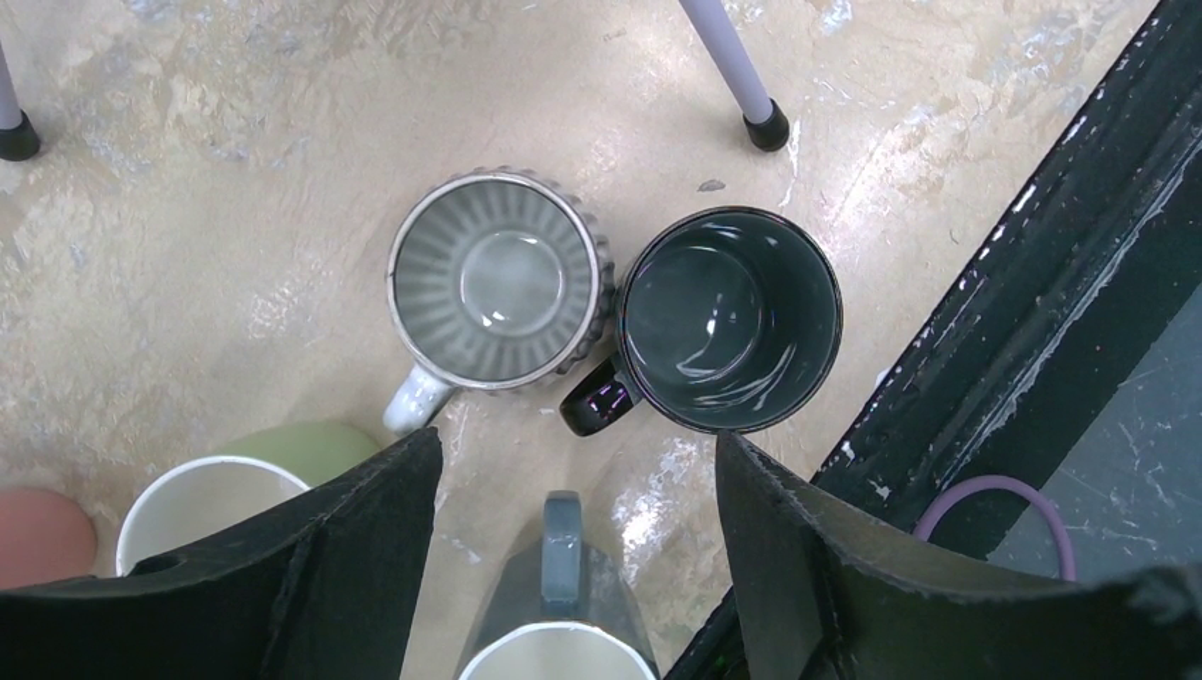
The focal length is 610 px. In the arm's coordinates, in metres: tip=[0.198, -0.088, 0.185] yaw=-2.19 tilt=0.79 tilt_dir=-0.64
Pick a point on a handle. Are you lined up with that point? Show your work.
Handle: at (603, 397)
Where the gripper would land, going straight down: (582, 389)
Error right in the picture ~ 0.008 m
Error up in the picture ~ -0.002 m
Picture right, in the arm's axes = (cos(yaw), sin(yaw)) = (cos(-2.19), sin(-2.19)) = (-0.580, -0.814)
Picture up, in the arm's axes = (-sin(yaw), cos(yaw)) = (0.814, -0.580)
Move = error right * picture right + error up * picture up = 0.008 * (-0.580, -0.814) + (-0.002) * (0.814, -0.580) = (-0.006, -0.005) m
New position = tip + move = (0.198, -0.088) + (-0.006, -0.005) = (0.192, -0.093) m
Length of the move = sqrt((-0.006)**2 + (-0.005)**2) = 0.008 m
Lined up (within 0.02 m)? 0.008 < 0.02, so yes
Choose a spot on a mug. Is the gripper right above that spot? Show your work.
Mug: at (727, 298)
Where the gripper would land, going straight down: (582, 389)
Error right in the picture ~ 0.075 m
Error up in the picture ~ 0.040 m
Picture right, in the arm's axes = (cos(yaw), sin(yaw)) = (cos(-2.19), sin(-2.19)) = (-0.580, -0.814)
Picture up, in the arm's axes = (-sin(yaw), cos(yaw)) = (0.814, -0.580)
Move = error right * picture right + error up * picture up = 0.075 * (-0.580, -0.814) + 0.040 * (0.814, -0.580) = (-0.011, -0.084) m
New position = tip + move = (0.198, -0.088) + (-0.011, -0.084) = (0.187, -0.172) m
Length of the move = sqrt((-0.011)**2 + (-0.084)**2) = 0.085 m
Lined up (within 0.02 m)? 0.085 >= 0.02, so no
